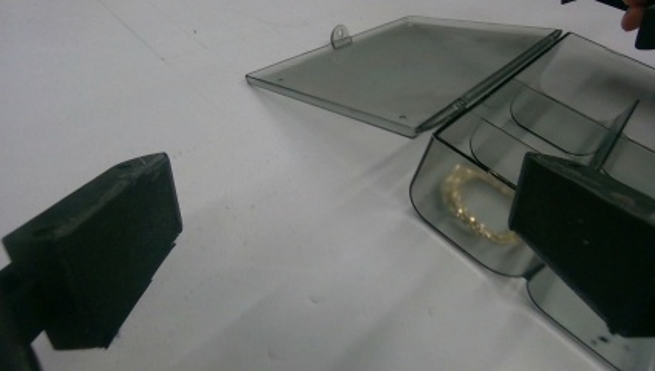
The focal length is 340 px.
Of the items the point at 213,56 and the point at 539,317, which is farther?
the point at 213,56

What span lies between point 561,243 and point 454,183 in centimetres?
7.2

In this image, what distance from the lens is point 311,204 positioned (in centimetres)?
15.8

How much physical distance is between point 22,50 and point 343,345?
9.71 inches

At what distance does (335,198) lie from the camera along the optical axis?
16.3cm

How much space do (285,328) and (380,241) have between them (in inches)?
2.20

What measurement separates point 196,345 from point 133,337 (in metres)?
0.021

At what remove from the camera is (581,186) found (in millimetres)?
65

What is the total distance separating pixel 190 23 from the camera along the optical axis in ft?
0.816

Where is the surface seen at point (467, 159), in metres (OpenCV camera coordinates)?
(0.054, -0.010, 0.129)

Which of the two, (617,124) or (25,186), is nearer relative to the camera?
(25,186)

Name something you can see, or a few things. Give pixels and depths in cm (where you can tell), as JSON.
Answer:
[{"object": "box wall", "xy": [464, 238], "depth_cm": 15.7}, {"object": "bracelet", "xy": [470, 204]}]

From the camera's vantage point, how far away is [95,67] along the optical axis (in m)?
0.199

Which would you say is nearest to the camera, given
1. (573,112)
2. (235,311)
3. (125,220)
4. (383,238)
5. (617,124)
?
(125,220)

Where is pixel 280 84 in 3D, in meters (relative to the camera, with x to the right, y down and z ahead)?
(-0.030, -0.065, 0.215)

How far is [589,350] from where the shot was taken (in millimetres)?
132

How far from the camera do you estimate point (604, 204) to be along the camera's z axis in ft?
0.199

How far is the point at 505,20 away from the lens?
35.3 centimetres
